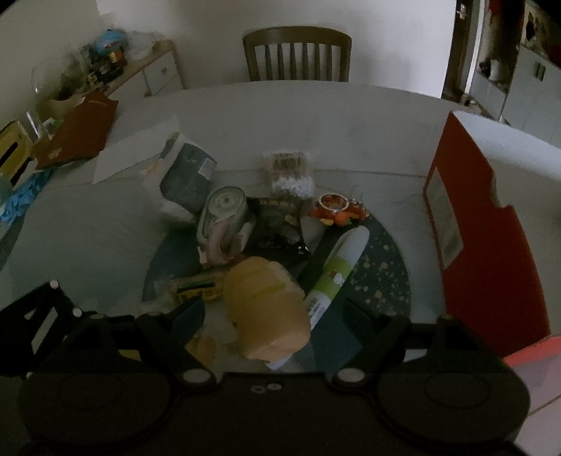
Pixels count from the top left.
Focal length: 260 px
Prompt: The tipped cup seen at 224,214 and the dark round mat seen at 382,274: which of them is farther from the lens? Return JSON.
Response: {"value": "tipped cup"}

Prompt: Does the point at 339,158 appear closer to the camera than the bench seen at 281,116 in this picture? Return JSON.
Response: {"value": true}

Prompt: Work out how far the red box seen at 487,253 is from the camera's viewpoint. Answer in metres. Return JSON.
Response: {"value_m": 0.135}

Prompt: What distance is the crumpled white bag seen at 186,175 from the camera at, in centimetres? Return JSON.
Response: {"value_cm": 24.8}

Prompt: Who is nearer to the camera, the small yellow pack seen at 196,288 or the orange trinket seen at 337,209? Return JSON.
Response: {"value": "small yellow pack"}

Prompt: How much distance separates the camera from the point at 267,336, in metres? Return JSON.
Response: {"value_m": 0.115}

